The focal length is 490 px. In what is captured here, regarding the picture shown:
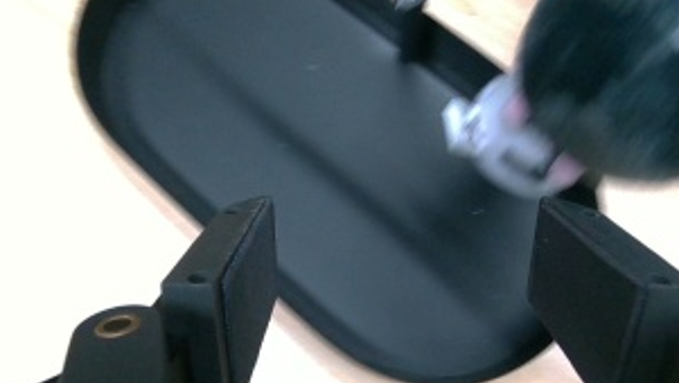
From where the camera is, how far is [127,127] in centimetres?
27.8

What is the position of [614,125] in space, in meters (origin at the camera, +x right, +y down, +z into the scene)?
(0.072, -0.017, 0.125)

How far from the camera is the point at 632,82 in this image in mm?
119

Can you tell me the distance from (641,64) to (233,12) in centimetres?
23.1

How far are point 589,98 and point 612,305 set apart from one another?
0.239 feet

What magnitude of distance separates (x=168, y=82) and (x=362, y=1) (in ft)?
0.389

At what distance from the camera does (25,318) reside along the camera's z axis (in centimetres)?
25.5

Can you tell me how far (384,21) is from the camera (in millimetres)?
279

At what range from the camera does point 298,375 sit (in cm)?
23.7

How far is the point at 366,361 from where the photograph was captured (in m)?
0.230

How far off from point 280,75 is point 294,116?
26mm

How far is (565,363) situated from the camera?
9.00 inches

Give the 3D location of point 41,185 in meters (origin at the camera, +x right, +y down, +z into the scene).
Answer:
(-0.161, -0.003, 0.274)

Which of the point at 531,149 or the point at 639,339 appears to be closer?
the point at 639,339

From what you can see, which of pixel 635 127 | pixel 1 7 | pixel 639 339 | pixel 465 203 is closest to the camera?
pixel 639 339

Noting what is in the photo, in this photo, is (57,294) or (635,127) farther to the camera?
(57,294)

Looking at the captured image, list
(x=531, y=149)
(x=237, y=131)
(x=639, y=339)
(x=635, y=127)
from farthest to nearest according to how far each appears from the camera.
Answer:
1. (x=237, y=131)
2. (x=531, y=149)
3. (x=635, y=127)
4. (x=639, y=339)

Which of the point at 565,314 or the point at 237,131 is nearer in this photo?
the point at 565,314

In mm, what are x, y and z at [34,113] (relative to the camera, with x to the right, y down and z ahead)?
(-171, -44, 286)

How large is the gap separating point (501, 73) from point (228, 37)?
0.152 m

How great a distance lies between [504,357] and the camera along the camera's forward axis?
9.01 inches

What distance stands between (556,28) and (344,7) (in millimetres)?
180

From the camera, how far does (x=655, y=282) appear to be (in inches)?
2.67
